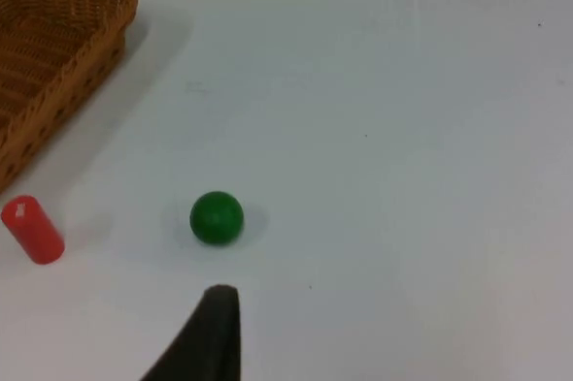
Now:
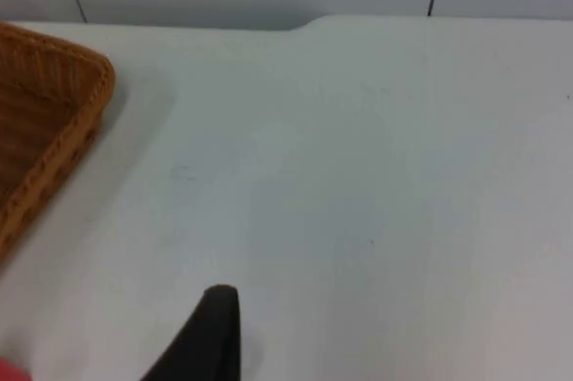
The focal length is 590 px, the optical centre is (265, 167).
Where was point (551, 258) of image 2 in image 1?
[522, 142]
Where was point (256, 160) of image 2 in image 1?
[261, 76]
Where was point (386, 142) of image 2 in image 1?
[376, 61]
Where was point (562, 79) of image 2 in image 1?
[533, 12]
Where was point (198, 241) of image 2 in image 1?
[210, 136]
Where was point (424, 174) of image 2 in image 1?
[411, 83]
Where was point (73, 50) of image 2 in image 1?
out of view
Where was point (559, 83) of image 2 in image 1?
[530, 15]
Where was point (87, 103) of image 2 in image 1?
[114, 18]
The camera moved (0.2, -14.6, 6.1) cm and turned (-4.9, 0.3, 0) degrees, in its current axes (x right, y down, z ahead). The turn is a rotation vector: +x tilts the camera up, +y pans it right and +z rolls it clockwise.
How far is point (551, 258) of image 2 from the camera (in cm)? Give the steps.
In image 1: (522, 142)
Lens distortion: small
Without the rotation = (522, 142) rotated by (4.9, -0.3, 0) degrees = (520, 91)
Parallax in y = 91 - 258 = -167 px
Pixels from centre = 91 - 167 = -76 px
Depth = (focal length * move down - pixels from centre * move ahead) / parallax = (590 * (-14.6) - (-76) * 6.1) / (-167) = (-8614 - (-463.6)) / (-167) = -8150.4 / (-167) = 48.8 cm
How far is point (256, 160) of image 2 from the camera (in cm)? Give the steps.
In image 1: (261, 76)
Lens distortion: small
Without the rotation = (261, 76) rotated by (4.9, -0.3, 0) degrees = (258, 24)
Parallax in y = 24 - 160 = -136 px
Pixels from centre = 24 - 167 = -143 px
Depth = (focal length * move down - pixels from centre * move ahead) / parallax = (590 * (-14.6) - (-143) * 6.1) / (-136) = (-8614 - (-872.3)) / (-136) = -7741.7 / (-136) = 56.9 cm
